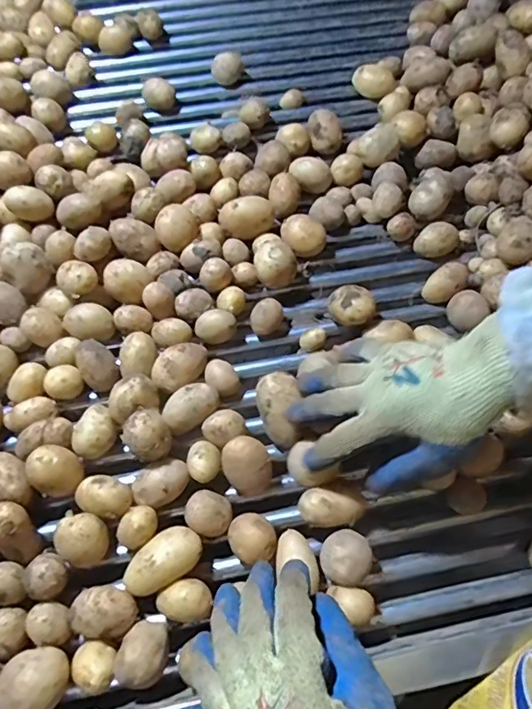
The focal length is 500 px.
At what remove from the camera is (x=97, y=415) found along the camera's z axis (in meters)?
0.47

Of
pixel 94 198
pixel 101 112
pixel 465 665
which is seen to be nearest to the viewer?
pixel 465 665

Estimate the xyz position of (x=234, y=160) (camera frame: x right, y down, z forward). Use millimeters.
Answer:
(-39, -240, 622)

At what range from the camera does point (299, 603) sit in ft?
1.09

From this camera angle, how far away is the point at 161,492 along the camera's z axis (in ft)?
1.47

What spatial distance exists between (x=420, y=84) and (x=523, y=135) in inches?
6.69

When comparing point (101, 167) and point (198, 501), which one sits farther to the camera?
point (101, 167)

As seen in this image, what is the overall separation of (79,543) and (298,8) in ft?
2.76

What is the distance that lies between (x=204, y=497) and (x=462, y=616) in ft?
0.81

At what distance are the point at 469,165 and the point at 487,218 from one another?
0.285 ft

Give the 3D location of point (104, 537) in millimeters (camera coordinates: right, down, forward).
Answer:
(-139, 157, 434)

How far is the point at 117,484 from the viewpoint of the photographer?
44.5 cm

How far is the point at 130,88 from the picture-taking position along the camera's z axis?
2.369ft

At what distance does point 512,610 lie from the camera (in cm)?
44.0

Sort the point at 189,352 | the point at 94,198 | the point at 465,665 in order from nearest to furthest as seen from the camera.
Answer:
the point at 465,665, the point at 189,352, the point at 94,198

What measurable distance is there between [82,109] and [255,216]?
35.2cm

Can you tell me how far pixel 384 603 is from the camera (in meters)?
0.44

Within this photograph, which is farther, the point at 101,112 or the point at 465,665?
the point at 101,112

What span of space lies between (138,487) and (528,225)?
476 mm

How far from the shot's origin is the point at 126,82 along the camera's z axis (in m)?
0.74

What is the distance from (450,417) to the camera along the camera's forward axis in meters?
0.36

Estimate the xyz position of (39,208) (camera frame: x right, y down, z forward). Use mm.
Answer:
(-249, -161, 553)

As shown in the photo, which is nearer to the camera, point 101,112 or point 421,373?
point 421,373
